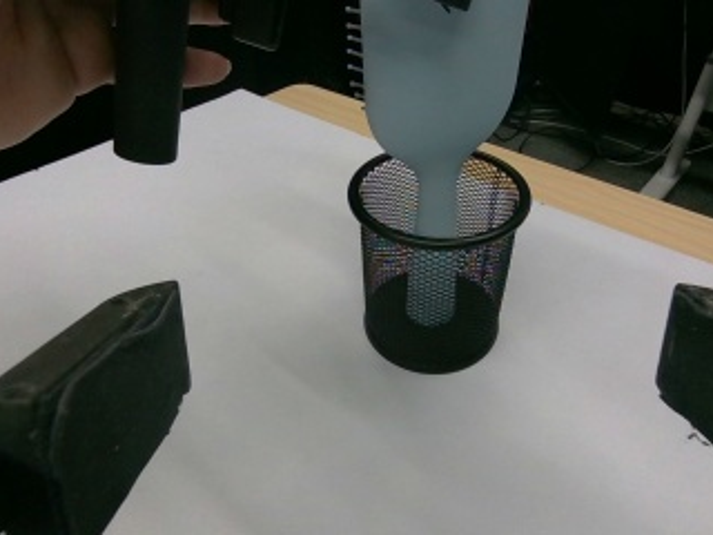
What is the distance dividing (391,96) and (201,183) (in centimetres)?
29.0

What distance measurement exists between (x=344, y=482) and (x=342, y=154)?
1.030ft

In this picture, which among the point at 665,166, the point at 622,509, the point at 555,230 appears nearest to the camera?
the point at 622,509

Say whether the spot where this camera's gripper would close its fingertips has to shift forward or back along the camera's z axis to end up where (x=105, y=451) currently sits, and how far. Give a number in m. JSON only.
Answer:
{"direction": "back", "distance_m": 0.053}

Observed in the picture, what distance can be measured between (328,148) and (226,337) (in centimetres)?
24.1

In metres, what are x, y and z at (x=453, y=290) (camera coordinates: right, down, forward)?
(0.047, 0.011, 0.231)

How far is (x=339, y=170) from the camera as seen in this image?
1.456ft

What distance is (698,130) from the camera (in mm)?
1590

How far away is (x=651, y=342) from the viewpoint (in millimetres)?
279

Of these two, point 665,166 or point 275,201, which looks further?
point 665,166

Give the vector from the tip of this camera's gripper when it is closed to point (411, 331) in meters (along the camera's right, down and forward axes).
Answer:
(0.015, 0.027, 0.143)

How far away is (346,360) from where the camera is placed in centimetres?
28.5

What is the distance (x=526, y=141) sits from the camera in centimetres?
171.9

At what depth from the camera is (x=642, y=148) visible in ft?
5.424

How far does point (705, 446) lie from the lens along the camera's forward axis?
0.230 metres

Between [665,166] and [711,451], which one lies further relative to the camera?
[665,166]

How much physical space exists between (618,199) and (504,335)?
22.2cm

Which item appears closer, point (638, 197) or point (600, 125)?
point (638, 197)

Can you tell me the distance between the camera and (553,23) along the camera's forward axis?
5.400 feet

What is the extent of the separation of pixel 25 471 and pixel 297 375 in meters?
0.233

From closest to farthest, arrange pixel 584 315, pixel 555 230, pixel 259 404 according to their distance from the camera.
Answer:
pixel 259 404 < pixel 584 315 < pixel 555 230

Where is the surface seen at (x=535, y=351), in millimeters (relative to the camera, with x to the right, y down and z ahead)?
(106, 49, 281)

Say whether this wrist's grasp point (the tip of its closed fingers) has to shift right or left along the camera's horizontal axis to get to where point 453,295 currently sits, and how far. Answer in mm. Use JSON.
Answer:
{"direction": "right", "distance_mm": 33}

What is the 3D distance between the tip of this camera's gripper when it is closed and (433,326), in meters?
0.143

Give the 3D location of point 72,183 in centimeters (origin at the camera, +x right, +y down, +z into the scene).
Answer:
(-25.8, -7.6, 45.0)

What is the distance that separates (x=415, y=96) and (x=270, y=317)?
177mm

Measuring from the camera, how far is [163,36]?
181 mm
